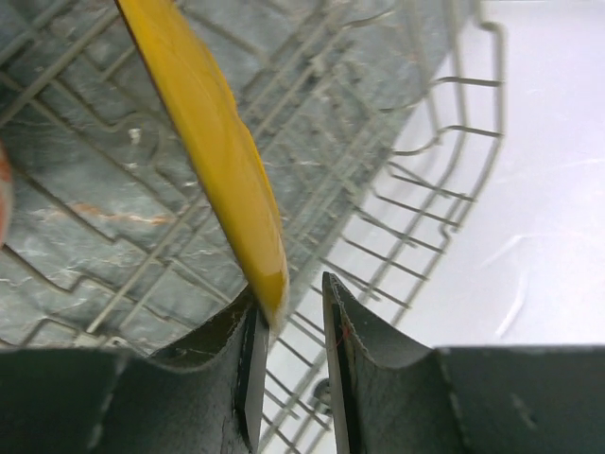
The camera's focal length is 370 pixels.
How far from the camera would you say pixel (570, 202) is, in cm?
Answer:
The depth is 33 cm.
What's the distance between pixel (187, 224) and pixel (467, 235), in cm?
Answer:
Around 27 cm.
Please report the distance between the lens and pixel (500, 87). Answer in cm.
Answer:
Estimated at 40 cm.
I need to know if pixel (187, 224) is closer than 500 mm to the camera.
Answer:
yes
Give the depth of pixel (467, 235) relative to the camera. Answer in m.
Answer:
Roughly 0.37 m from the viewpoint.
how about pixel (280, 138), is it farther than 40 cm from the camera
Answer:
no
